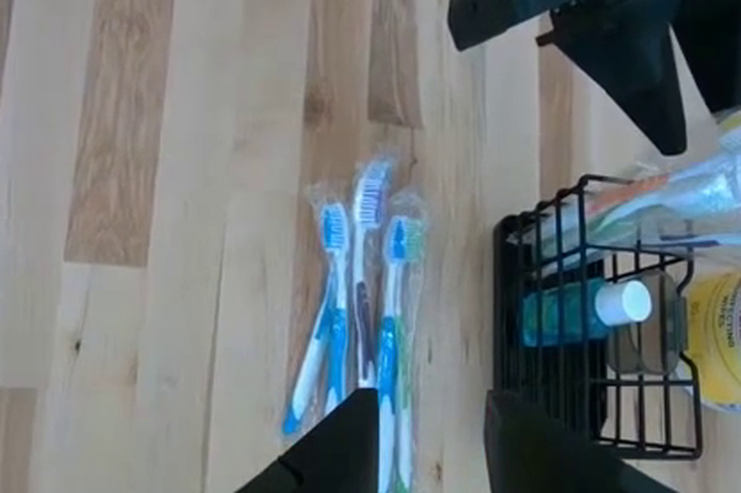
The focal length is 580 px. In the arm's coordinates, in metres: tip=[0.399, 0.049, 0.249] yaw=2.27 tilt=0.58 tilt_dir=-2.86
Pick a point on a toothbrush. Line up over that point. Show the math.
Toothbrush: at (335, 228)
Where the gripper would land: (287, 411)
Offset right in the picture ≈ 0.023 m
Offset up in the picture ≈ 0.110 m
Picture right, in the arm's axes = (cos(yaw), sin(yaw)) = (cos(2.27), sin(2.27)) = (-0.644, 0.765)
Picture up, in the arm's axes = (-sin(yaw), cos(yaw)) = (-0.765, -0.644)
Move = offset right * picture right + offset up * picture up = 0.023 * (-0.644, 0.765) + 0.110 * (-0.765, -0.644) = (-0.099, -0.053) m
Goal = tip + move = (0.399, 0.049) + (-0.099, -0.053) = (0.300, -0.004) m
Length of the move = sqrt((-0.099)^2 + (-0.053)^2) = 0.112 m
Lined up already (within 0.02 m)? 0.112 >= 0.02, so no
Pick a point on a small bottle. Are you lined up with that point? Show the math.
Small bottle: at (620, 305)
Where the gripper would land: (287, 411)
Offset right in the picture ≈ 0.165 m
Offset up in the picture ≈ 0.057 m
Picture right, in the arm's axes = (cos(yaw), sin(yaw)) = (cos(2.27), sin(2.27)) = (-0.644, 0.765)
Picture up, in the arm's axes = (-sin(yaw), cos(yaw)) = (-0.765, -0.644)
Move = offset right * picture right + offset up * picture up = 0.165 * (-0.644, 0.765) + 0.057 * (-0.765, -0.644) = (-0.150, 0.090) m
Goal = tip + move = (0.399, 0.049) + (-0.150, 0.090) = (0.249, 0.139) m
Length of the move = sqrt((-0.150)^2 + 0.090^2) = 0.175 m
Lined up (within 0.02 m)? 0.175 >= 0.02, so no
